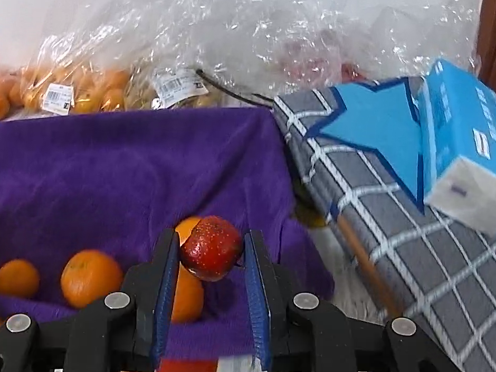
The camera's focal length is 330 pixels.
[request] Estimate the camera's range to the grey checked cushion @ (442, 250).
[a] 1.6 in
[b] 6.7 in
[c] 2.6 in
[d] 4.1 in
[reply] [b] 6.7 in
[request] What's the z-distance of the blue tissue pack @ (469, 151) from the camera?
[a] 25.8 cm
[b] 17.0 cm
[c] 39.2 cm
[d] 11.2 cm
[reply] [b] 17.0 cm
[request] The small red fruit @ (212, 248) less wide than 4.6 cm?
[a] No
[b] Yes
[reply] [b] Yes
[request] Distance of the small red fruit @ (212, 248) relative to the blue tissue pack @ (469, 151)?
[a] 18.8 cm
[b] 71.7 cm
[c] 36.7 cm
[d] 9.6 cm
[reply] [a] 18.8 cm
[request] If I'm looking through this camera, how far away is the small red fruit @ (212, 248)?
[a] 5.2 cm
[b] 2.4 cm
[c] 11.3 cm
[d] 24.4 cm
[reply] [c] 11.3 cm
